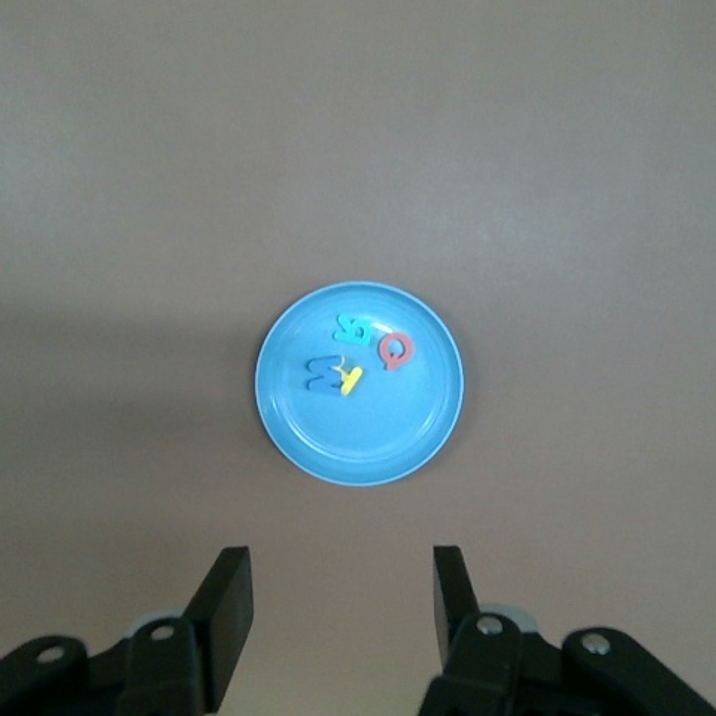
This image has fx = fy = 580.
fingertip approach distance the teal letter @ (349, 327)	15.7 in
